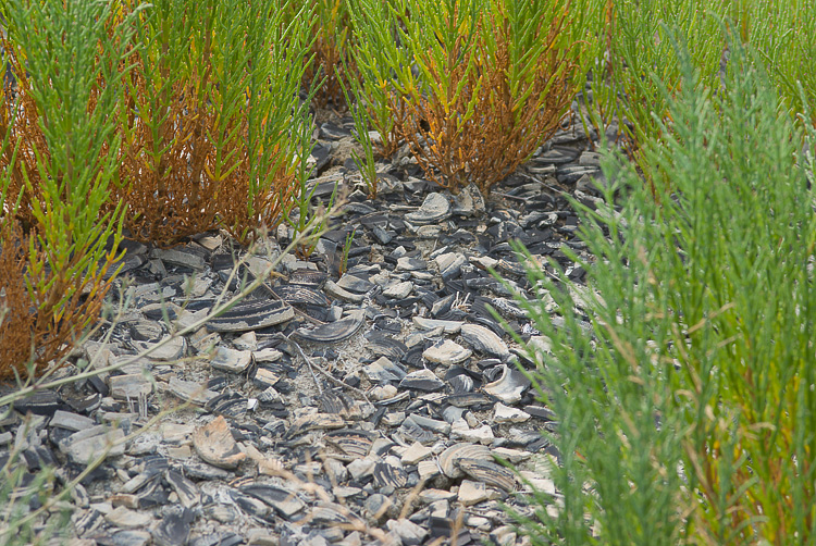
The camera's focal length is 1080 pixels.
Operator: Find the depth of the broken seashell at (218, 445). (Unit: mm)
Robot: Its depth is about 938 mm.
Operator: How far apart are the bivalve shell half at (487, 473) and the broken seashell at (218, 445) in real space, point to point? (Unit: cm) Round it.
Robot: About 24 cm, straight-line.
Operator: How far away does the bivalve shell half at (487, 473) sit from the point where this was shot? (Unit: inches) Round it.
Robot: Looks like 37 in.
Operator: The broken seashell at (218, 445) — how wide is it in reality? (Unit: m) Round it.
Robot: Close to 0.03 m.
